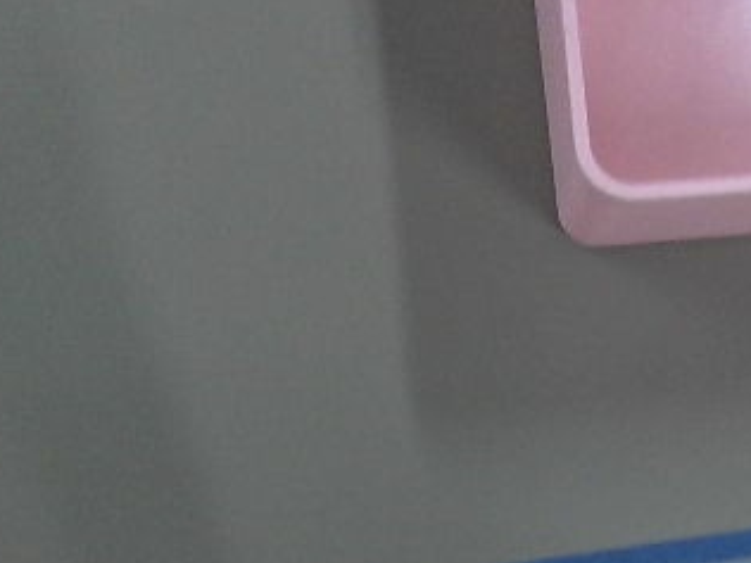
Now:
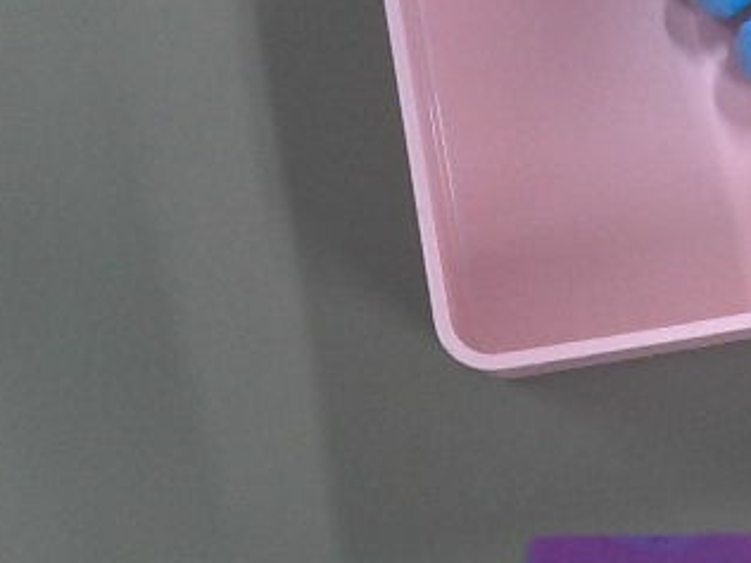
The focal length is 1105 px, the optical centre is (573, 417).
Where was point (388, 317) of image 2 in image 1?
[475, 177]
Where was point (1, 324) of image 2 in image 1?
[73, 148]
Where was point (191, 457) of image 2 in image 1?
[265, 302]
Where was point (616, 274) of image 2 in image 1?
[706, 154]
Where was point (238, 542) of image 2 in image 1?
[309, 393]
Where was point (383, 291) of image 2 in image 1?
[471, 150]
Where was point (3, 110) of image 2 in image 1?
out of view
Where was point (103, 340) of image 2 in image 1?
[179, 175]
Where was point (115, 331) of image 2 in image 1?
[192, 166]
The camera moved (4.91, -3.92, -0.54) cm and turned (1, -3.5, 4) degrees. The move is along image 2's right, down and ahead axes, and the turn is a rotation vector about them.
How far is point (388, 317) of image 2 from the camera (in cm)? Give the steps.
In image 1: (475, 177)
Lens distortion: small
Corrected for the turn = (475, 177) rotated by (-1, 3.5, -4) degrees = (527, 203)
Shift in x = 527 - 388 = 139 px
Pixels from centre = 527 - 573 = -46 px
Depth = (focal length × move right - pixels from centre × move ahead) / shift = (1105 × 4.91 - (-46) × (-0.54)) / 139 = (5425.55 - 24.84) / 139 = 5400.71 / 139 = 38.9 cm
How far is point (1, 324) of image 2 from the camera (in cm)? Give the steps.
In image 1: (73, 148)
Lens distortion: small
Corrected for the turn = (73, 148) rotated by (-1, 3.5, -4) degrees = (138, 207)
Shift in x = 138 - 1 = 137 px
Pixels from centre = 138 - 573 = -435 px
Depth = (focal length × move right - pixels from centre × move ahead) / shift = (1105 × 4.91 - (-435) × (-0.54)) / 137 = (5425.55 - 234.9) / 137 = 5190.65 / 137 = 37.9 cm
